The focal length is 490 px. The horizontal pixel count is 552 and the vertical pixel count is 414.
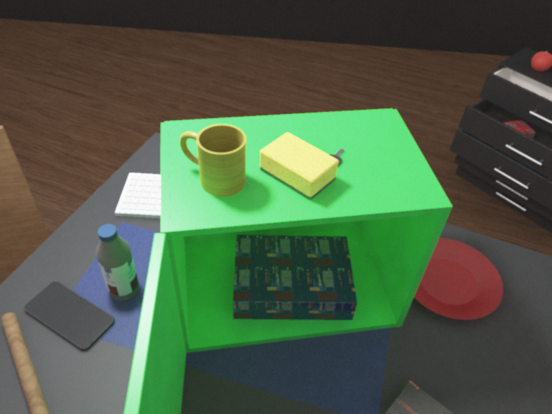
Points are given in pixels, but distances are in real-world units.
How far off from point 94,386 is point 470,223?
6.164ft

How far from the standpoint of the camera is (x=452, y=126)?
278.0cm

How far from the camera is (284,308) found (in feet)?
2.855

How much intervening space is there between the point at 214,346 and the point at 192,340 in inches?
1.63

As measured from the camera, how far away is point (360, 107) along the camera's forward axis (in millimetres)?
2875

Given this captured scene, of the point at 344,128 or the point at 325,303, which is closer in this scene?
the point at 344,128

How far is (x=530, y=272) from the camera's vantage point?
1.018 metres

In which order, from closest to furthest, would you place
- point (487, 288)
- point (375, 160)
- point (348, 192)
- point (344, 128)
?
point (348, 192) < point (375, 160) < point (344, 128) < point (487, 288)

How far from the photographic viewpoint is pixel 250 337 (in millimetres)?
869

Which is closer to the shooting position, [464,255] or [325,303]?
[325,303]

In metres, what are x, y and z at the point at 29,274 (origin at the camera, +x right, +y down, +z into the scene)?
(-0.480, 0.132, 0.957)

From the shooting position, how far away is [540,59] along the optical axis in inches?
77.67

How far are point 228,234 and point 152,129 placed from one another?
5.845 feet

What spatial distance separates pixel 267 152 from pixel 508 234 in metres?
1.858

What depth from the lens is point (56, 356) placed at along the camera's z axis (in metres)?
0.841

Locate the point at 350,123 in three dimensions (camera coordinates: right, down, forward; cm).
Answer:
(12.4, -14.0, 81.9)

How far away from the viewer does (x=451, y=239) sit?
1073 millimetres
